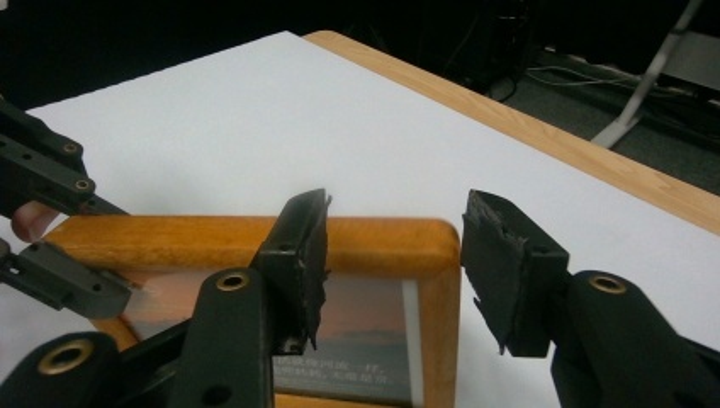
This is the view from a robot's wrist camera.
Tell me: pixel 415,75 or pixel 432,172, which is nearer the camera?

Pixel 432,172, by the look of it.

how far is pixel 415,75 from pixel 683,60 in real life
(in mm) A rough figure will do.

Around 1592 mm, point to point.

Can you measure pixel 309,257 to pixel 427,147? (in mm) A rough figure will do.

The distance is about 339 mm.

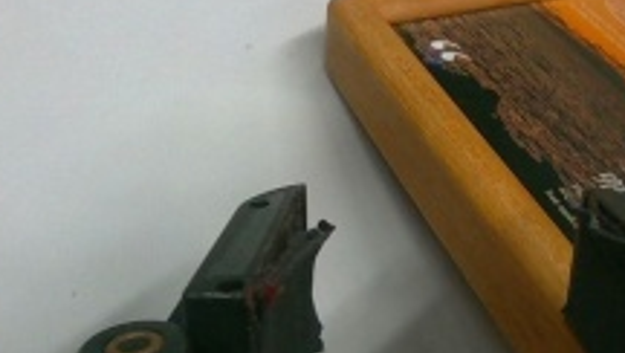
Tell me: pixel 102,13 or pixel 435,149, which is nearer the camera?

Pixel 435,149, by the look of it.

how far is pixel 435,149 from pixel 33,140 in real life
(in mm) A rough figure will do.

Around 99 mm, point to point.

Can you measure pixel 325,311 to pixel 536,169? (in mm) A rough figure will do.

The distance is about 58 mm.

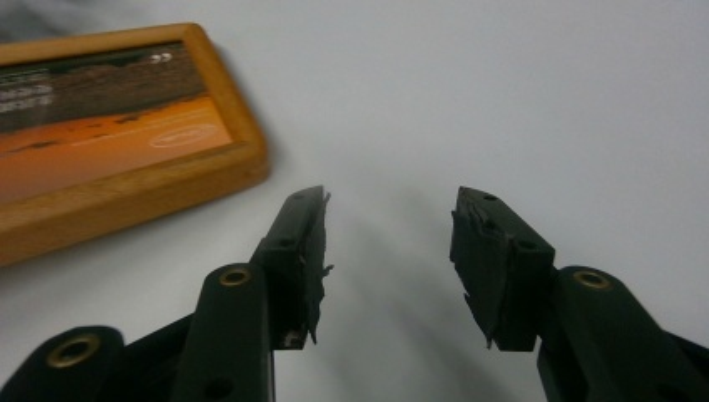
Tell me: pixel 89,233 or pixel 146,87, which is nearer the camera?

Pixel 89,233, by the look of it.

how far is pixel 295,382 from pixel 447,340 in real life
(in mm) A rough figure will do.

Around 59 mm, point to point.

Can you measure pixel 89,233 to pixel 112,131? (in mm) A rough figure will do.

The distance is about 48 mm.

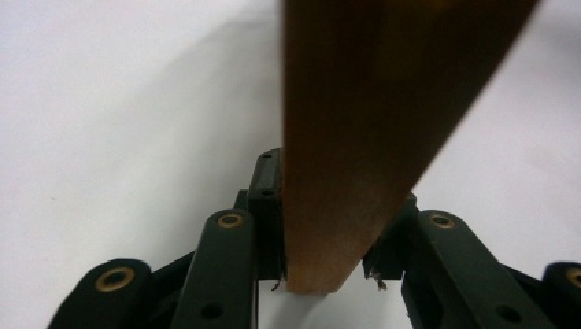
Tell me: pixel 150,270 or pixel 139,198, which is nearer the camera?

Pixel 150,270, by the look of it.

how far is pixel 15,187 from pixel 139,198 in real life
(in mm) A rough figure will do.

Around 60 mm, point to point.

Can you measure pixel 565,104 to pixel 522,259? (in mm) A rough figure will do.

The distance is about 113 mm.

